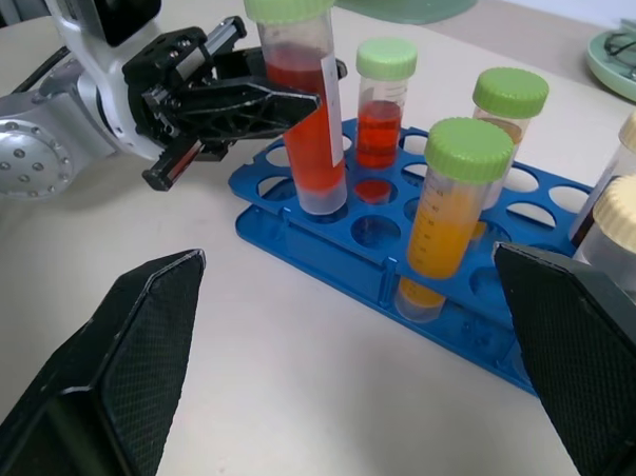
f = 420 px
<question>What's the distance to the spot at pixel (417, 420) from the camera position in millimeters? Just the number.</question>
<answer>205</answer>
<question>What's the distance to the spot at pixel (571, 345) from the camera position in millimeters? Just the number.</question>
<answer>73</answer>
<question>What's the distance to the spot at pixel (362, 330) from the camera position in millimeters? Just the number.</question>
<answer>240</answer>
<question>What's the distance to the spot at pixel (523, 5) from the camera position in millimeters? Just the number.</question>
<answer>618</answer>
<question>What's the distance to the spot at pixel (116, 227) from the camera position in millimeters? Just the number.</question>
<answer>297</answer>
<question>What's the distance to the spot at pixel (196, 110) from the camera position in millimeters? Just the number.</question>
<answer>188</answer>
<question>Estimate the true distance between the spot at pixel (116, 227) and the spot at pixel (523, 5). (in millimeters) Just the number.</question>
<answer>657</answer>
